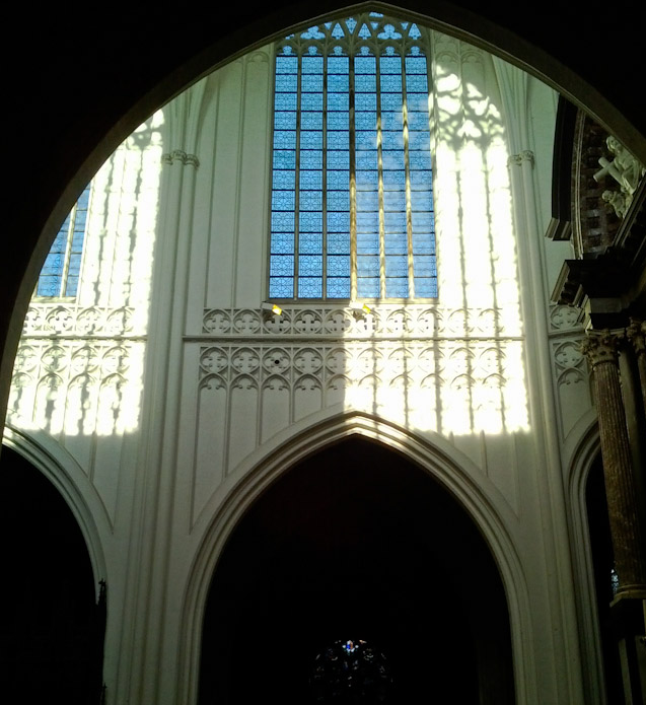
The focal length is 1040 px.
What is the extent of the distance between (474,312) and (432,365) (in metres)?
0.89

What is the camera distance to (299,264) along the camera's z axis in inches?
539

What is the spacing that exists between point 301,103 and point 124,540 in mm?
6622

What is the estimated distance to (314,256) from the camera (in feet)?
45.2

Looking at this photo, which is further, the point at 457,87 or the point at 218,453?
the point at 457,87

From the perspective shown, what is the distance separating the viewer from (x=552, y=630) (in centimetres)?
1128

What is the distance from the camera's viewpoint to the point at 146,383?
12454mm

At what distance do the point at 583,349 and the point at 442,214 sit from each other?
364 cm

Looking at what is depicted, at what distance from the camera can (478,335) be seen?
41.9ft

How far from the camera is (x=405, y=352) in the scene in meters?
12.8

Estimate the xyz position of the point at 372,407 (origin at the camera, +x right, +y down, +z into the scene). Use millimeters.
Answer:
(594, 655, 12478)

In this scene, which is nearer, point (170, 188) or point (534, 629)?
point (534, 629)

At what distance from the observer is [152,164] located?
14.0m

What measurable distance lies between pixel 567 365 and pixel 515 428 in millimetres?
959

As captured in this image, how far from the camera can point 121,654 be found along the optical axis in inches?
441

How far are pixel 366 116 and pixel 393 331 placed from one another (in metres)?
3.52

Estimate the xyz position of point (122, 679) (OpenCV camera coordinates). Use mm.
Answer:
(-2129, 3463, 11093)

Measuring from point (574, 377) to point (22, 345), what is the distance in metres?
6.65

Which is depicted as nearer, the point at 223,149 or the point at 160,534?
the point at 160,534

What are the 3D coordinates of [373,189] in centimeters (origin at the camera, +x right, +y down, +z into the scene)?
(69, -223, 1422)

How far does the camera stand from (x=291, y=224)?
14.0 m
